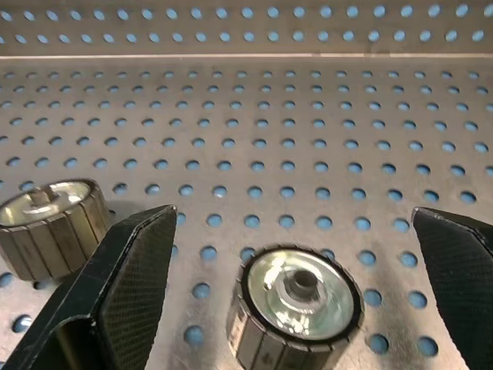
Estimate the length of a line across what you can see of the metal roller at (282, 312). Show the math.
Real span ≈ 3.7 cm
Edges: (236, 282), (343, 351)
Apparent span = √((343 - 236)² + (351 - 282)²) = 127 px
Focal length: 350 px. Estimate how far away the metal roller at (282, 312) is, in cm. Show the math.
Distance = focal length × real span / apparent span = 350 × 3.7 / 127 = 10.2 cm
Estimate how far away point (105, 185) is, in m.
0.168
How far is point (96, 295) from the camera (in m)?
0.061
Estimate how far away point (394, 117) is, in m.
0.189
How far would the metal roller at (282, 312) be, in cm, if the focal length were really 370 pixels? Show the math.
Distance = focal length × real span / apparent span = 370 × 3.7 / 127 = 10.8 cm
